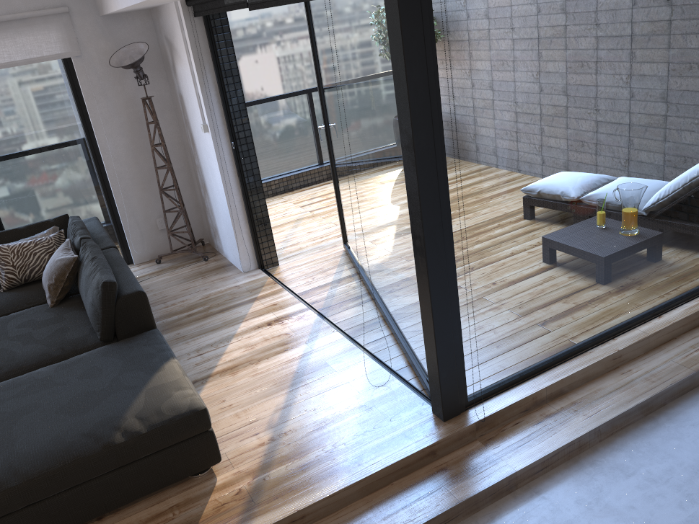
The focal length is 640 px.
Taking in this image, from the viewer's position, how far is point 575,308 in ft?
10.8

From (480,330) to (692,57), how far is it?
1739 millimetres

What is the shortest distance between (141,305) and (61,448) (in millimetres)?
1078

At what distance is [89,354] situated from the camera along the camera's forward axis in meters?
3.43

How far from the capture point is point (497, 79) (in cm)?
267

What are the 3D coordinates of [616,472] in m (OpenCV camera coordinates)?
(1.19, 0.94, 2.84)

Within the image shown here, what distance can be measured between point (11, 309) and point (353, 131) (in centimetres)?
254

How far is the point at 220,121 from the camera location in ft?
15.5

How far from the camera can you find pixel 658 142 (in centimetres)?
326

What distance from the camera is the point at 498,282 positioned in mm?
2996

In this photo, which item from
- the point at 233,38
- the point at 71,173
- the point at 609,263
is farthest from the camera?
the point at 233,38

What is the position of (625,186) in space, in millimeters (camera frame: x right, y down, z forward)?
(1394, -382, 3230)

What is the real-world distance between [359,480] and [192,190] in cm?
373

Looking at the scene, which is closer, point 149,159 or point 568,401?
point 568,401

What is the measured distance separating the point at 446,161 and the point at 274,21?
4061 centimetres

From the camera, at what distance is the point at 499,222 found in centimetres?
290

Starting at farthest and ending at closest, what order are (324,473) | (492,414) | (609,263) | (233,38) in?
(233,38)
(609,263)
(492,414)
(324,473)

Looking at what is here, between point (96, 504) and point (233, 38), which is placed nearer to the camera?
point (96, 504)

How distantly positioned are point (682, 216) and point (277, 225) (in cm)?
375

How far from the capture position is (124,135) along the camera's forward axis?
5389mm

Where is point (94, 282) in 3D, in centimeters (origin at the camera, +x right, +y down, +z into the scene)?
(-145, 12, 362)

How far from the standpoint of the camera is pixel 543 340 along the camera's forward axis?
128 inches

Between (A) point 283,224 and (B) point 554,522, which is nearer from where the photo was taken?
(B) point 554,522
